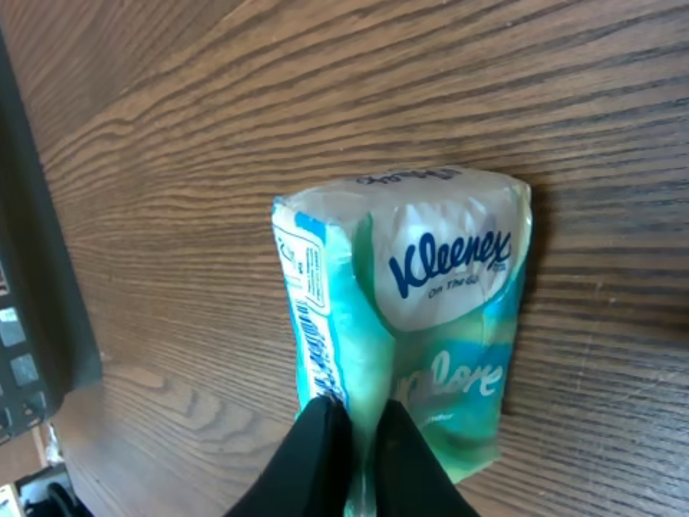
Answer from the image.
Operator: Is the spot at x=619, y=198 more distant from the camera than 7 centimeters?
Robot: yes
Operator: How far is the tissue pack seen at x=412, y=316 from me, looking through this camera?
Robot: 8.8 centimeters
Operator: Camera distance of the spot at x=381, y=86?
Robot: 12.6 centimeters
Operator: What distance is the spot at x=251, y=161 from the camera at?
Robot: 17.4 centimeters
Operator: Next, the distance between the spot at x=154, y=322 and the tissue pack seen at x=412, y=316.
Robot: 23.5 centimeters
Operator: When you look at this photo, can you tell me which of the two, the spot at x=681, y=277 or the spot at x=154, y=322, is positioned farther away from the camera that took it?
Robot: the spot at x=154, y=322
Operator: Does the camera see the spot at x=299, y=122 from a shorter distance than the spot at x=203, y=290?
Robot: yes
